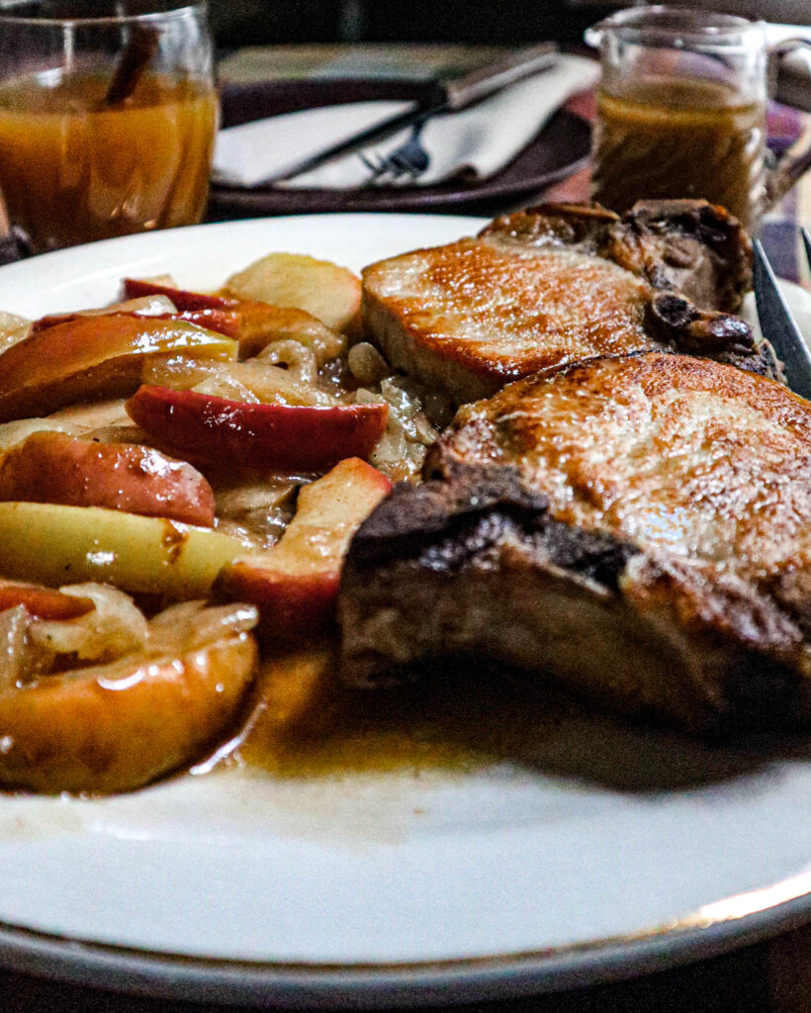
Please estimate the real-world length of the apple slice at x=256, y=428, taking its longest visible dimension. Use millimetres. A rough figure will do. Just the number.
75
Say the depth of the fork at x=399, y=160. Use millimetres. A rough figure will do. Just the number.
673
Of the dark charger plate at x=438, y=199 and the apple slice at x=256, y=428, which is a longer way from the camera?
dark charger plate
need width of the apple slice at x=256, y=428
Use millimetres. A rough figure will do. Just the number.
19
